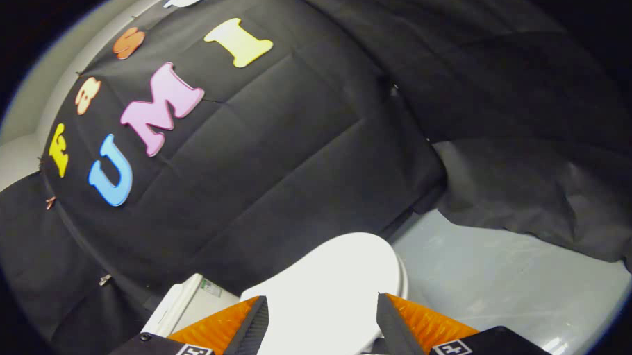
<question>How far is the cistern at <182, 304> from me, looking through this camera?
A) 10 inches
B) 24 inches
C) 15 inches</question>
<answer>C)</answer>
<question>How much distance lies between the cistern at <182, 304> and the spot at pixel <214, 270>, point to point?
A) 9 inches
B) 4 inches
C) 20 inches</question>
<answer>C)</answer>
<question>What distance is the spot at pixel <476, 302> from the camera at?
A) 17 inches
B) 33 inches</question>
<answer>A)</answer>
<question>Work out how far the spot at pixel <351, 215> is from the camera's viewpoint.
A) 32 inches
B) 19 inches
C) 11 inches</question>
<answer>A)</answer>
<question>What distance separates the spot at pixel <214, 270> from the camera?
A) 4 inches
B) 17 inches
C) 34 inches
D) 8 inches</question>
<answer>C)</answer>
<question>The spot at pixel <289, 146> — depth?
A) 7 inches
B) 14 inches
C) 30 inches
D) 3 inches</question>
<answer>C)</answer>
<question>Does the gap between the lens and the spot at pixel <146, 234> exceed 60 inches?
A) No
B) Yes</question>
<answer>A)</answer>
